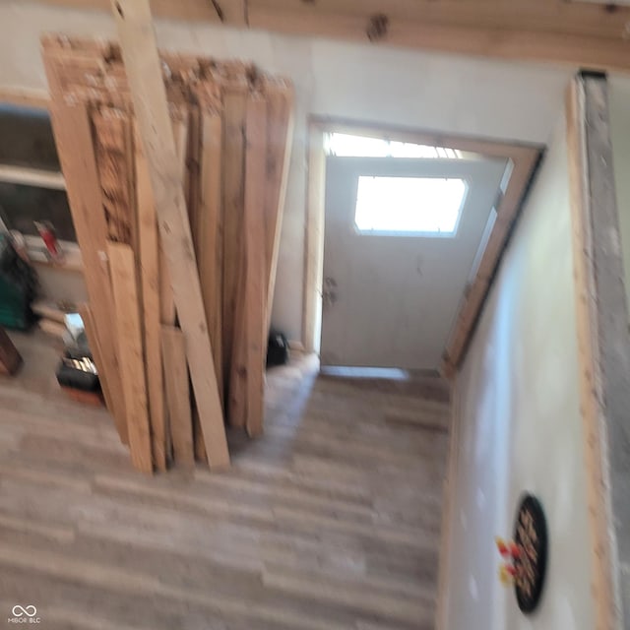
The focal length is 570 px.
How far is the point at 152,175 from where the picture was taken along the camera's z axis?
1.78m

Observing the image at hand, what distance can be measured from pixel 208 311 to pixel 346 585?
125 centimetres

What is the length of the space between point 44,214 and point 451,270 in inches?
80.5

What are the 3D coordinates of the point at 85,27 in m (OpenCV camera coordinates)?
(-0.78, -0.98, 1.96)

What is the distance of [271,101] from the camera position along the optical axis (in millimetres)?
1883

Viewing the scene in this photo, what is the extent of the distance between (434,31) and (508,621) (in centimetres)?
167

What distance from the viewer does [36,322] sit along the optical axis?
3.19 meters

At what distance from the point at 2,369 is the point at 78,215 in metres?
1.33

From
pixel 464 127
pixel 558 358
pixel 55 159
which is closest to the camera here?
pixel 558 358

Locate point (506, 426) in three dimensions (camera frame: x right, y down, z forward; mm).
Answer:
(608, 355, 1819)

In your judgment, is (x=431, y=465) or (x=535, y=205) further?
(x=431, y=465)

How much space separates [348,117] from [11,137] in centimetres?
167

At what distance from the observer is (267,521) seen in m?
2.50

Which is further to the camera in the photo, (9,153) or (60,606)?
(9,153)

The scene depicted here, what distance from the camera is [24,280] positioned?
119 inches

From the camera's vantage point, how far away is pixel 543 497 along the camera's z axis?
1.34 meters

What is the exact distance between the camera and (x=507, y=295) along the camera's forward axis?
2170mm

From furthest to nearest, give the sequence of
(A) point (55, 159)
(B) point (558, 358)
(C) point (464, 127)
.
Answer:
(A) point (55, 159), (C) point (464, 127), (B) point (558, 358)

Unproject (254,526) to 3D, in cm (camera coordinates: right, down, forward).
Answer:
(-26, 92, 248)

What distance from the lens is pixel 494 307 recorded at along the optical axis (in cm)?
237

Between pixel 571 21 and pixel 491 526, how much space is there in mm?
1514

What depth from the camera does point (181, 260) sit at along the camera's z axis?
6.47ft

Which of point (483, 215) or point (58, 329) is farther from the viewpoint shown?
point (58, 329)
